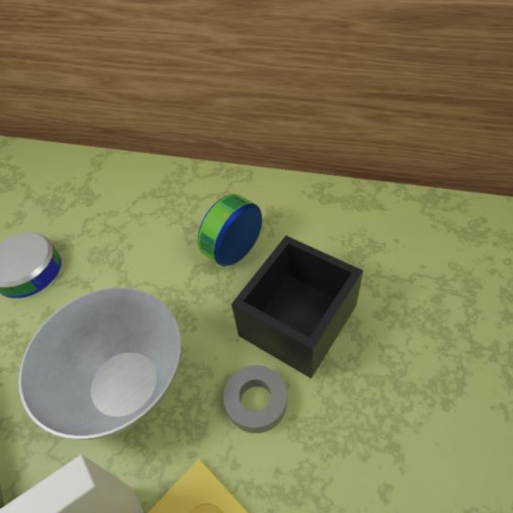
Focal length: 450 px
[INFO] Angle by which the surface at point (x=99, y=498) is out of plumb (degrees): 0°
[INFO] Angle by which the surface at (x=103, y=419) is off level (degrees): 50°
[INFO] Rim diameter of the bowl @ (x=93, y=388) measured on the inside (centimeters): 14.7 cm
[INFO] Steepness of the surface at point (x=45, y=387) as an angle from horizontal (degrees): 63°
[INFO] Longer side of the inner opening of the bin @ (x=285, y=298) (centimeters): 8.7 cm
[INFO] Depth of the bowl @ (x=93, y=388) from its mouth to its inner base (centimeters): 6.9 cm
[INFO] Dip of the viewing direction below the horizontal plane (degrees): 52°
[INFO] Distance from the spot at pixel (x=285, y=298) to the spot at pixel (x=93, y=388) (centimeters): 22.9 cm
